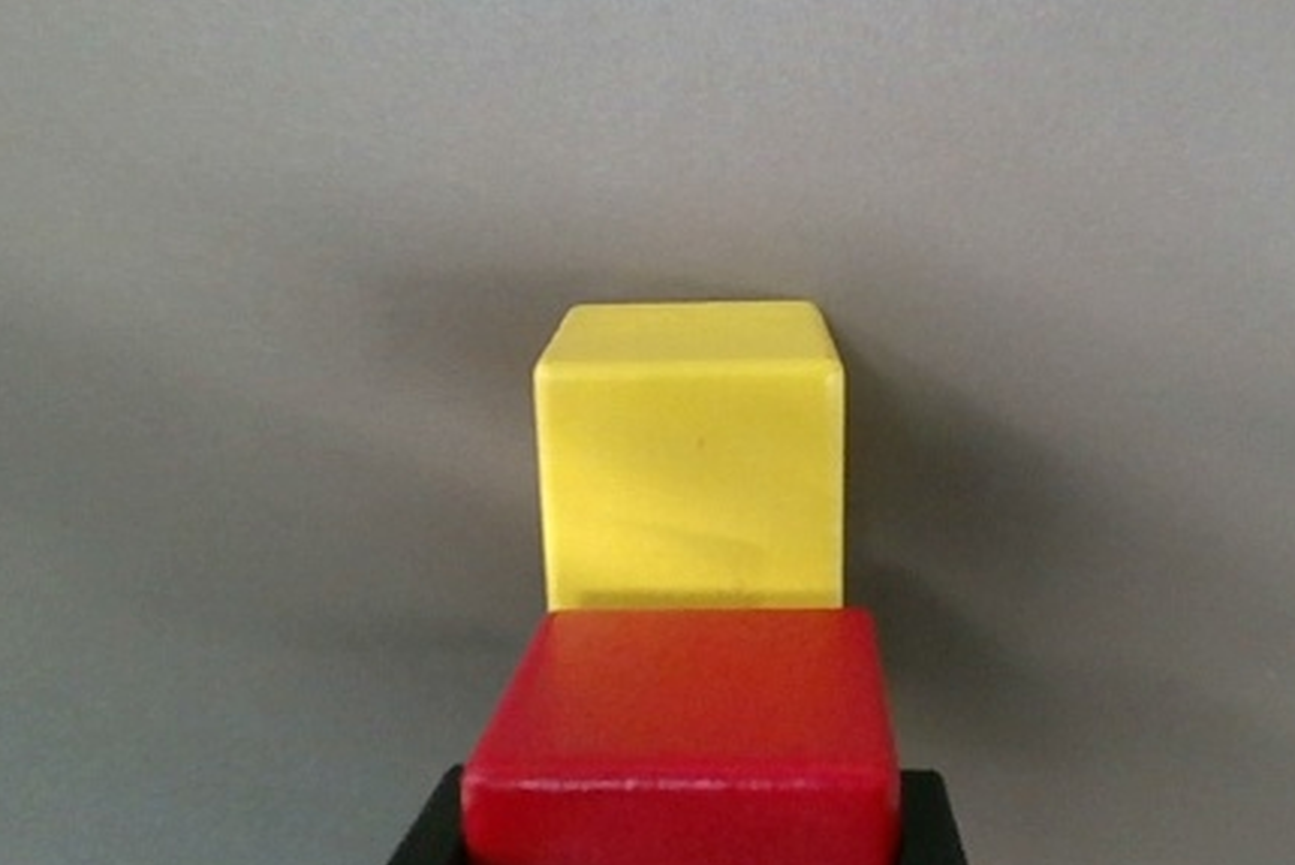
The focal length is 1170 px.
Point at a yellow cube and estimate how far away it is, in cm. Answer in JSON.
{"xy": [688, 462], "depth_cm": 18.0}
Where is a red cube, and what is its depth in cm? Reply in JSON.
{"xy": [682, 860], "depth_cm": 13.4}
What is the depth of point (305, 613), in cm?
24.5
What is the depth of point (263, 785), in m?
0.257
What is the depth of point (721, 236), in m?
0.225
